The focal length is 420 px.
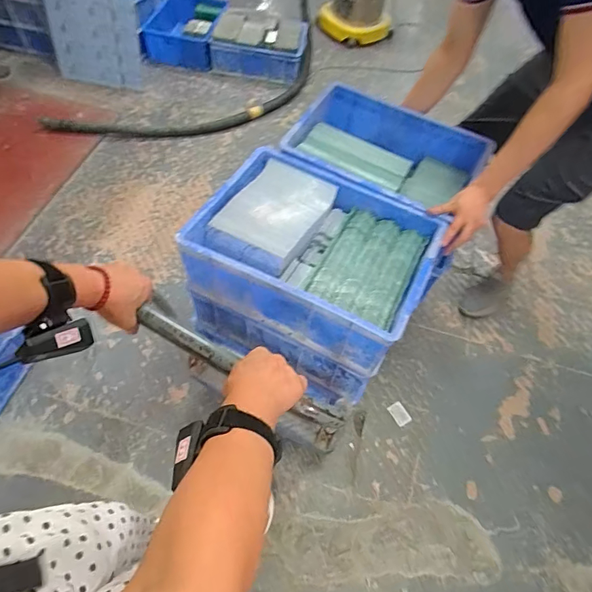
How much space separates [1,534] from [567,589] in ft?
4.205

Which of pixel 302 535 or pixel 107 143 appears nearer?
pixel 302 535

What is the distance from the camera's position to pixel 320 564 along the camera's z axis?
1079mm

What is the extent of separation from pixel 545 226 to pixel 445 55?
41.49 inches

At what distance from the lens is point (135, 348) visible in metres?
1.359

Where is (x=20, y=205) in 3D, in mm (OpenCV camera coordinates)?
(-1132, -370, 1734)

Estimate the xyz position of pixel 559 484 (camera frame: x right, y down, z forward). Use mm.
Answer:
(773, 554, 1236)

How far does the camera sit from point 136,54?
1951mm

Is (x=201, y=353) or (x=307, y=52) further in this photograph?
(x=307, y=52)

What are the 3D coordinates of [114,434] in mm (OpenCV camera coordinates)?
(-520, 398, 1212)

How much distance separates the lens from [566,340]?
4.908ft

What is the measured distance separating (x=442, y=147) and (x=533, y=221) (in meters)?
0.332

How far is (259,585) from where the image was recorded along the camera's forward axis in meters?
1.050

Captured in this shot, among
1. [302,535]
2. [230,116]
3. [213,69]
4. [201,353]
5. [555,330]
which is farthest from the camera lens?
[213,69]

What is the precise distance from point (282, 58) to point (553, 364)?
187.6 centimetres

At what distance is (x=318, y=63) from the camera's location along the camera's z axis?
238.4cm

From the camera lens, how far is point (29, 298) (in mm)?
398

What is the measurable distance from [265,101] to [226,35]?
1.233 feet

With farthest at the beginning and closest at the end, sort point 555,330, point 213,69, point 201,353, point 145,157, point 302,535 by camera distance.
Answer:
point 213,69 > point 145,157 > point 555,330 > point 302,535 > point 201,353

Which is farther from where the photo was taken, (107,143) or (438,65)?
(107,143)

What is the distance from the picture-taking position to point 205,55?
221.7cm

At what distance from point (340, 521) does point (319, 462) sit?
16.0 centimetres

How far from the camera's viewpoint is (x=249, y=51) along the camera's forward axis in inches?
83.83
